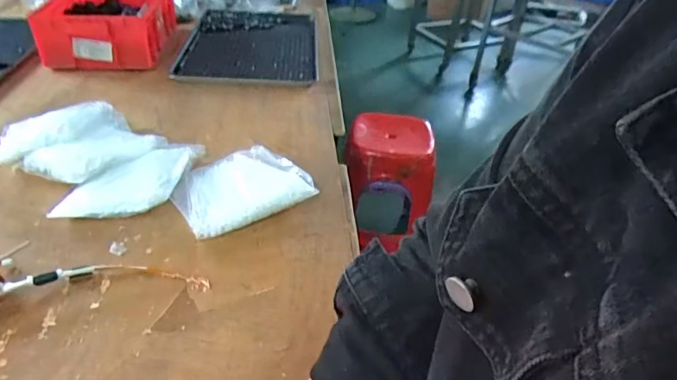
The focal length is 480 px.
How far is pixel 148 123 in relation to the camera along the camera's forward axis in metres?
1.042

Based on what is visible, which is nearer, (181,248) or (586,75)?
(586,75)

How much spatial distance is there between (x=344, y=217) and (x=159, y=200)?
320 mm

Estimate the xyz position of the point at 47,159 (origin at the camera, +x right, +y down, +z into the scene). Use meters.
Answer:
(-0.532, -0.056, 0.861)

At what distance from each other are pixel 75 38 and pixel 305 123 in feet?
2.103

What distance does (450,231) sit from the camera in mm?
239

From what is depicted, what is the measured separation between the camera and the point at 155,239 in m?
0.776

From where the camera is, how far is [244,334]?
64.6 cm

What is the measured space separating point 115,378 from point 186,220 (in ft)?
0.953

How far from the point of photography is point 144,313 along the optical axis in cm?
65.9

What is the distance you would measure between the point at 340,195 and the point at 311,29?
0.968 meters

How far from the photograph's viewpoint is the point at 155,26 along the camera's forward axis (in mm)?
1320

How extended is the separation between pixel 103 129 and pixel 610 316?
991mm

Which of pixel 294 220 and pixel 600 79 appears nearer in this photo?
pixel 600 79

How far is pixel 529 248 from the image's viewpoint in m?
0.200

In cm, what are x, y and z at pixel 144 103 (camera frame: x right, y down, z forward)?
(-45.0, -20.1, 109.9)

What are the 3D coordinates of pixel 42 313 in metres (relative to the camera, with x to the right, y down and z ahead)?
(-0.406, 0.169, 0.650)

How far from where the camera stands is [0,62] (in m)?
1.233

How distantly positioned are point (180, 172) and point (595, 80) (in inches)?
29.99

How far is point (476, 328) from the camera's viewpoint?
0.218 metres

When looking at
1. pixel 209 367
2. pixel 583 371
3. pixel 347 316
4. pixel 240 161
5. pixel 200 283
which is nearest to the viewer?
pixel 583 371

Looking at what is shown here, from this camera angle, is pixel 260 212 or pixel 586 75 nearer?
pixel 586 75

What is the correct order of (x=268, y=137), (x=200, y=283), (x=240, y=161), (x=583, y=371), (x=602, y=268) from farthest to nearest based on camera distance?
(x=268, y=137) → (x=240, y=161) → (x=200, y=283) → (x=602, y=268) → (x=583, y=371)
